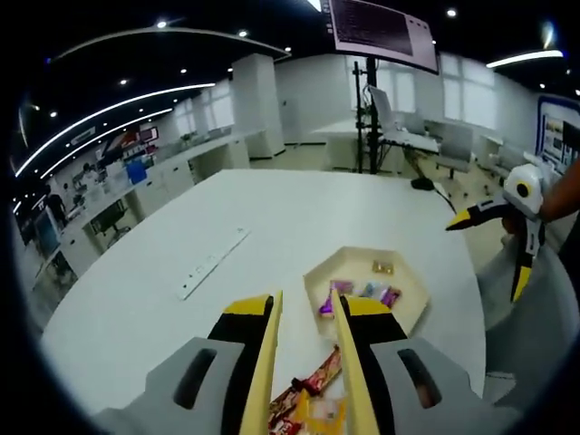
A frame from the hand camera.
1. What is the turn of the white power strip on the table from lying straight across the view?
61°
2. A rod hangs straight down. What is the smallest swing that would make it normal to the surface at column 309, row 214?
0°
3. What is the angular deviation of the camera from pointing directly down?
58°
